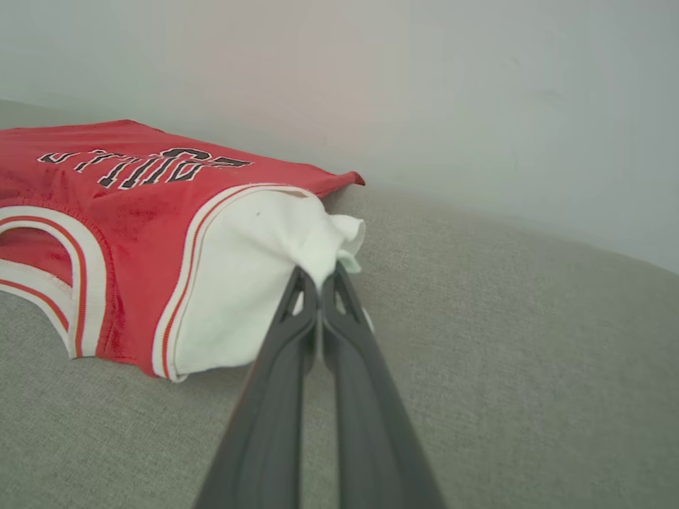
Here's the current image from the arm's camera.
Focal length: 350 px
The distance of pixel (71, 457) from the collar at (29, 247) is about 6.2 inches.
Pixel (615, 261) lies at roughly 13.1 inches from the camera.
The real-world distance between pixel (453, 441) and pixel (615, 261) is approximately 10.2 inches.
